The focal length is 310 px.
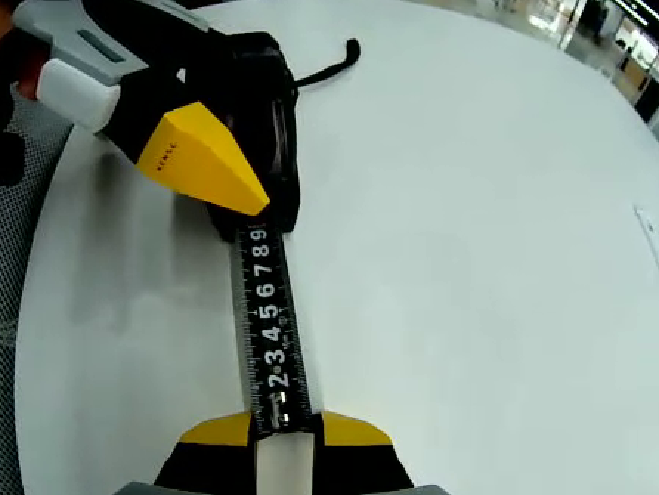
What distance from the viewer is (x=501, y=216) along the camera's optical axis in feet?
0.612

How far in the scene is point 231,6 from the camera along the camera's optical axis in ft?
1.078

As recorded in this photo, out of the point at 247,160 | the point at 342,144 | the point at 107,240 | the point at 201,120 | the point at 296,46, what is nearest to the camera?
the point at 201,120

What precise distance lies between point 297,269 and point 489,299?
0.357 ft

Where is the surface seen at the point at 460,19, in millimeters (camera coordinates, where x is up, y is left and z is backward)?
(355, -221, -367)

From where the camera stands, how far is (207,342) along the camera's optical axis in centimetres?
13.6

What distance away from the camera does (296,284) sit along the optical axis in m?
0.154

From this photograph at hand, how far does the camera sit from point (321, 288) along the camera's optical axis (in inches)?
6.04

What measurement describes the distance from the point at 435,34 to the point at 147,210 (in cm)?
37.9

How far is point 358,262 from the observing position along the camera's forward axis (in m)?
0.162

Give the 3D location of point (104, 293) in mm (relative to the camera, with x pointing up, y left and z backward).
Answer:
(-25, 124, -139)

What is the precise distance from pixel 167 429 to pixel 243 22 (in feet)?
1.321

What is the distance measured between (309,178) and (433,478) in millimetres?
178

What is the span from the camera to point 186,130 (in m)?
0.098

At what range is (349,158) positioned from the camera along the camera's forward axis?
19.3cm

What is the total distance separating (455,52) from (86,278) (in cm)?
41.2

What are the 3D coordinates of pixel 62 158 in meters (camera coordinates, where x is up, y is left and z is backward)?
(0.077, 0.216, -0.181)

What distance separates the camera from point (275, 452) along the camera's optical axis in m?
0.115

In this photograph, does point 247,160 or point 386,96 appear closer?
point 247,160

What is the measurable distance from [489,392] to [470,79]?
0.930 ft

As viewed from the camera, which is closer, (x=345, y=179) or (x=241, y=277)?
(x=241, y=277)

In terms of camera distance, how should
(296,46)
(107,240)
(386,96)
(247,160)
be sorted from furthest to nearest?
(296,46) → (386,96) → (107,240) → (247,160)

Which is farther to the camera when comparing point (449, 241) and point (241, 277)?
point (449, 241)
